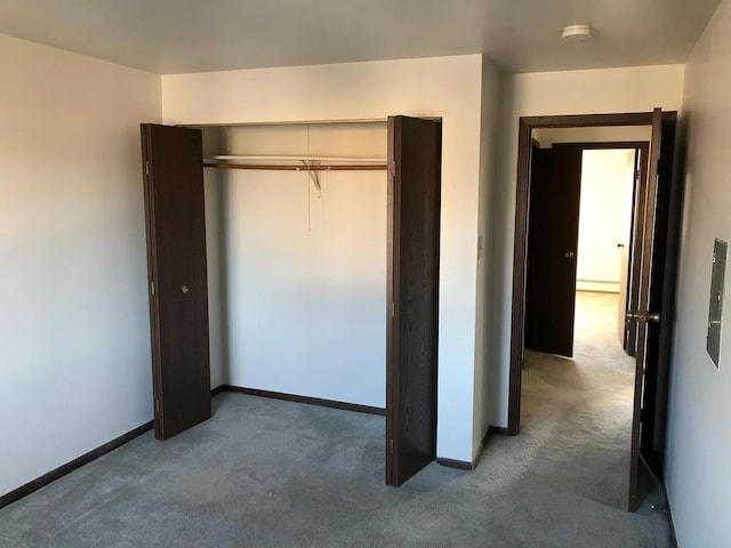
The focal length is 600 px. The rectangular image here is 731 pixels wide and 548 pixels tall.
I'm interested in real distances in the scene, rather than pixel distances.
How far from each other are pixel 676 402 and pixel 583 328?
4.11 metres

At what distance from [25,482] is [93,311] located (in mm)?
945

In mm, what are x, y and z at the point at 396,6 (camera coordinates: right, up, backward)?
(120, 1019, -2287)

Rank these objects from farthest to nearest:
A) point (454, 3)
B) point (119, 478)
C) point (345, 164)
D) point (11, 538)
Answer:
point (345, 164) > point (119, 478) > point (11, 538) > point (454, 3)

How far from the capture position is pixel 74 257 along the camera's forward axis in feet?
10.8

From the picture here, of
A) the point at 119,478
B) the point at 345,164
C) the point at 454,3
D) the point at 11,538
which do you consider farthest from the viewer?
the point at 345,164

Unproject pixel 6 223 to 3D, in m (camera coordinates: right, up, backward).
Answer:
(-1.74, 0.25, -2.91)

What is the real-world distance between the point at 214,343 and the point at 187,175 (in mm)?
1451

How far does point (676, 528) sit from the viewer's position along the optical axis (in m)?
2.64

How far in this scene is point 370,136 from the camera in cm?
404

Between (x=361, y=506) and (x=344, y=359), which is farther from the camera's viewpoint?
(x=344, y=359)

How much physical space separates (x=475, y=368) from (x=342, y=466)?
3.10 feet

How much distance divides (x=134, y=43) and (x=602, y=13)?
2.17 metres

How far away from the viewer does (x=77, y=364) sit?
11.0 ft

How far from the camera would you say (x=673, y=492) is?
2.84 metres

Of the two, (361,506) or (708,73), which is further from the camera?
(361,506)

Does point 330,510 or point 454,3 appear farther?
point 330,510

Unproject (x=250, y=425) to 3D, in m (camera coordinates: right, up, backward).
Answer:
(-0.77, -1.01, -4.02)

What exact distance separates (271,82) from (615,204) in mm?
6925

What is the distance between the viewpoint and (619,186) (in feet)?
29.3

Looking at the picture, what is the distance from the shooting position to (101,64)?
336cm

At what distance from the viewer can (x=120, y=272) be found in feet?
11.8

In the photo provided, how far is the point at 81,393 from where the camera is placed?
11.1 feet
